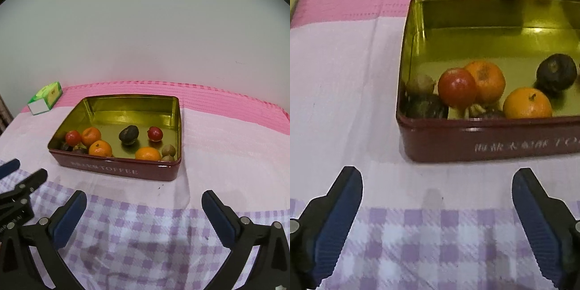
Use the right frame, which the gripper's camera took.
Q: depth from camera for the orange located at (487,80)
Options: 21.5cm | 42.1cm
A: 21.5cm
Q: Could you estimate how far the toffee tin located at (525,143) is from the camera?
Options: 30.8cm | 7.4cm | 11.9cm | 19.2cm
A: 19.2cm
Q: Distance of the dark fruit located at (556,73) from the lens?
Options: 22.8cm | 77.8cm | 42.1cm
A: 22.8cm
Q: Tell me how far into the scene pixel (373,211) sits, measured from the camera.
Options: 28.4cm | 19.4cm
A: 19.4cm
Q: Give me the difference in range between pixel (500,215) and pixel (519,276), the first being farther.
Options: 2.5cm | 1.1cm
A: 2.5cm
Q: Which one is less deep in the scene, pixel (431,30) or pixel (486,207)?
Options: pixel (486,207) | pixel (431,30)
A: pixel (486,207)
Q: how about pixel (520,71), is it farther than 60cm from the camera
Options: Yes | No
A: No
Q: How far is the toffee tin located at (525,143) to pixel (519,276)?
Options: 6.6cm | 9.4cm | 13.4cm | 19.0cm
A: 9.4cm
